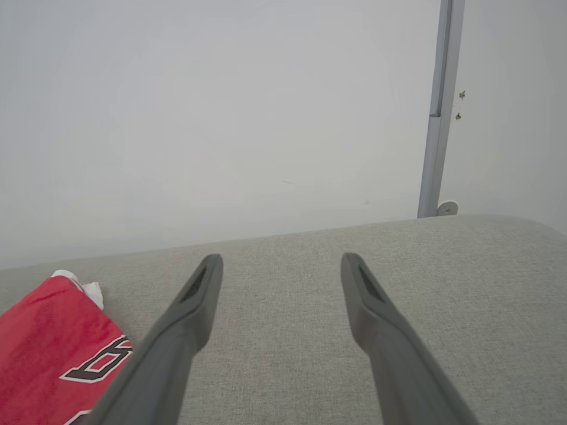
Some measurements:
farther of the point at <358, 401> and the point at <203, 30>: point at <203, 30>
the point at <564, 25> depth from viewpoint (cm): 50.4
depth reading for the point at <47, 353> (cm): 22.9
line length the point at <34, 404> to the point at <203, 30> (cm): 48.1
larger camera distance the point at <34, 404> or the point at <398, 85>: point at <398, 85>
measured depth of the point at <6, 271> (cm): 47.5
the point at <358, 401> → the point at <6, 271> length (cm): 58.6
